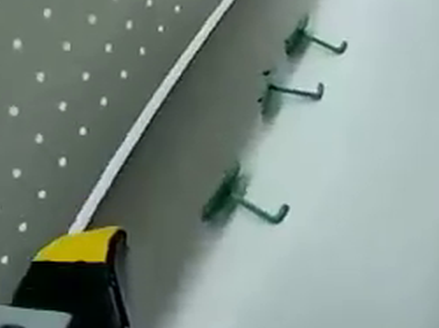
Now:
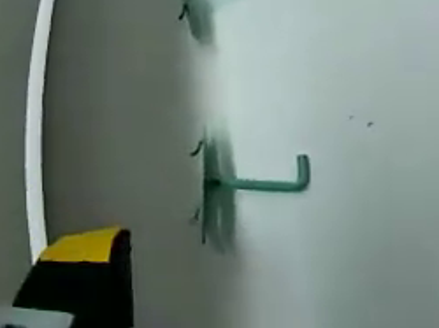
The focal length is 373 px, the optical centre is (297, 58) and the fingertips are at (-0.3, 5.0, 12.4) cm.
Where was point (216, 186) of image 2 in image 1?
[228, 195]
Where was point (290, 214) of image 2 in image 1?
[264, 234]
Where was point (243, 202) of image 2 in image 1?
[239, 213]
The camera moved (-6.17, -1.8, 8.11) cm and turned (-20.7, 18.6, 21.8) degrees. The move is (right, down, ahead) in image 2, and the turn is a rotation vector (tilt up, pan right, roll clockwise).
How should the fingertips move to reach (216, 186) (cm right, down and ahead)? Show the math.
Same point in image 1: (228, 195)
Lens distortion: too large to triangulate
Estimated depth ≈ 14.2 cm
Right of the camera ≈ -3.3 cm
Down from the camera ≈ 5.2 cm
From the fingertips = (right, down, depth) - fingertips = (-3.3, 5.2, 14.2) - (-0.3, 5.0, 12.4) = (-3.0, 0.2, 1.8) cm
Between the fingers? no
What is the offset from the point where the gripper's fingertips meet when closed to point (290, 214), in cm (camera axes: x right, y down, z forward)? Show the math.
Same point in image 1: (264, 234)
Lens distortion: large, but it mostly cancels out here
With the camera's turn undone = (264, 234) rotated by (20.7, -18.6, -21.8) degrees = (188, 117)
Disparity in x = 188 - 290 = -102 px
Pixels from centre = 188 - 297 = -109 px
Depth = (focal length * move right - pixels from centre * move ahead) / disparity = (373 * (-6.17) - (-109) * 8.11) / (-102) = (-2301.41 - (-883.99)) / (-102) = -1417.42 / (-102) = 13.9 cm
Right of the camera ≈ -0.3 cm
Down from the camera ≈ 6.2 cm
From the fingertips = (right, down, depth) - fingertips = (-0.3, 6.2, 13.9) - (-0.3, 5.0, 12.4) = (0.0, 1.2, 1.5) cm
Between the fingers? maybe
